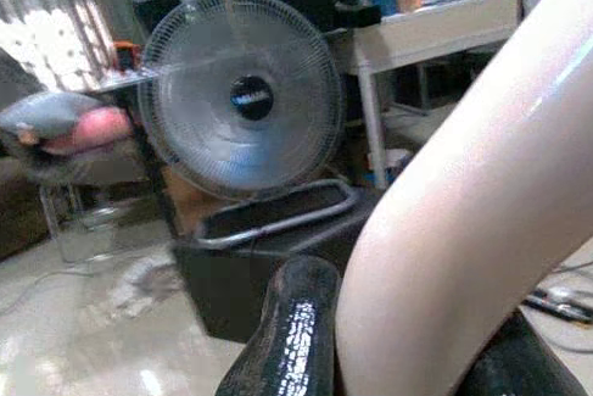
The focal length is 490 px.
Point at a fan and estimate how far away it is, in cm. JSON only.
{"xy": [240, 102], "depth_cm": 102.7}
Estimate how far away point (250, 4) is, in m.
1.012
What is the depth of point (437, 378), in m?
0.064
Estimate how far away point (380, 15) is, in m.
1.191
